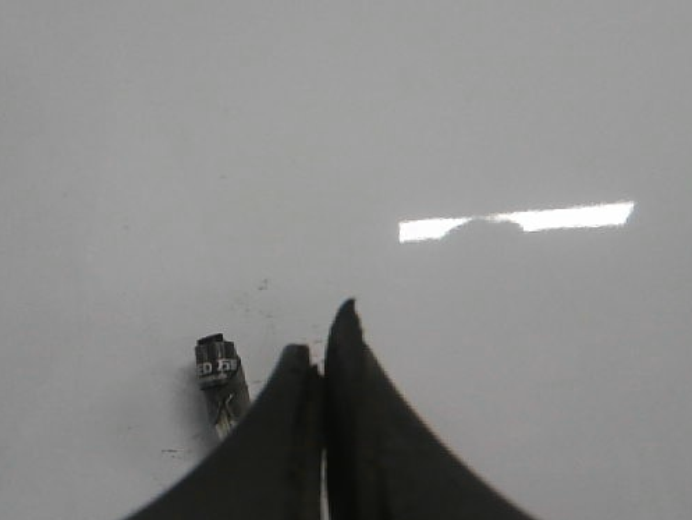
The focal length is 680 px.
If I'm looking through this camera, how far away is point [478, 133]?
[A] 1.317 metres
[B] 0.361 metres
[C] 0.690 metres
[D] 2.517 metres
[B]
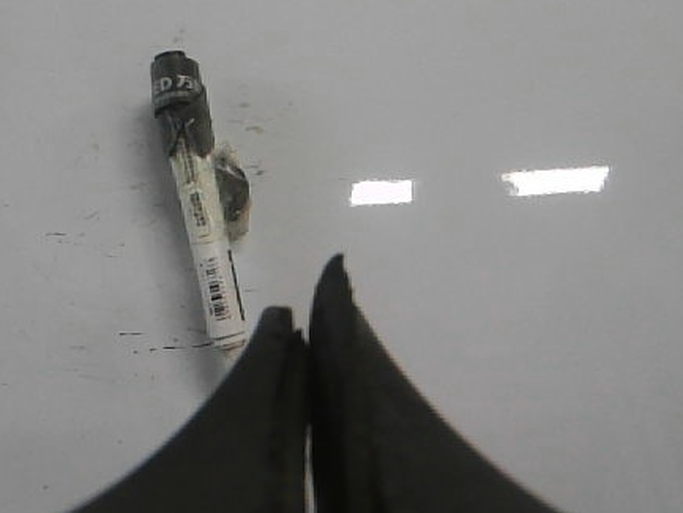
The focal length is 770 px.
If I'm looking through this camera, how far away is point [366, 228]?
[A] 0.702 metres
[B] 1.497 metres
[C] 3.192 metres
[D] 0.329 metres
[D]
